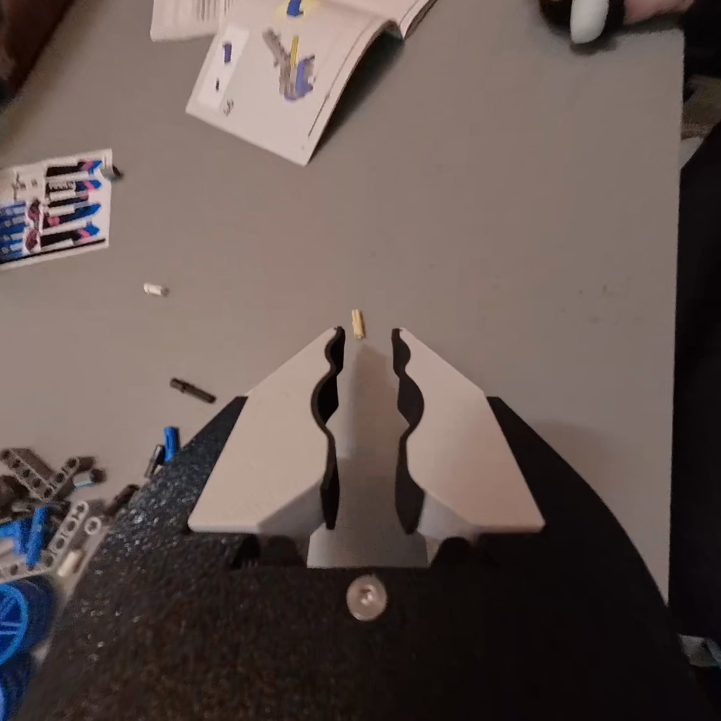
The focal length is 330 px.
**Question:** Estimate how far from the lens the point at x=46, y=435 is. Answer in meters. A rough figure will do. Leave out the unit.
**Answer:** 0.18

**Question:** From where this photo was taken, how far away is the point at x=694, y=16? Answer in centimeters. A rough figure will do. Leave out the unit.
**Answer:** 21

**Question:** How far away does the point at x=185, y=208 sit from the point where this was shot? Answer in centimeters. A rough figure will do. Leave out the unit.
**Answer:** 22

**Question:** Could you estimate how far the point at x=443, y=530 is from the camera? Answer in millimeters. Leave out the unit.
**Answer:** 67

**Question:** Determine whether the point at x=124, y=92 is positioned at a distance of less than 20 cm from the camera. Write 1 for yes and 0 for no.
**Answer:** 0

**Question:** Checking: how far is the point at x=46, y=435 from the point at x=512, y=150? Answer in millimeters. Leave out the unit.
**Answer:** 309

